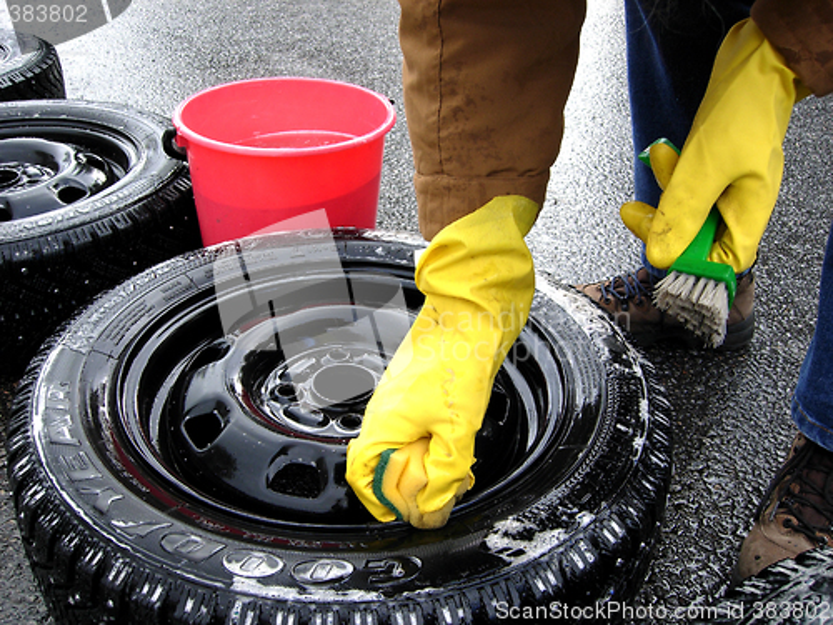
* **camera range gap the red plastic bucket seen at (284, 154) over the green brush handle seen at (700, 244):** 32.7 centimetres
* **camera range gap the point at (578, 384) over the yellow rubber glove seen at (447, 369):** 14.0 centimetres
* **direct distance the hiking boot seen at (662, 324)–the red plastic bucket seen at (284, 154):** 53.5 centimetres
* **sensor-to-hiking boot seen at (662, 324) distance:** 129.9 centimetres
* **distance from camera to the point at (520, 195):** 85.2 centimetres
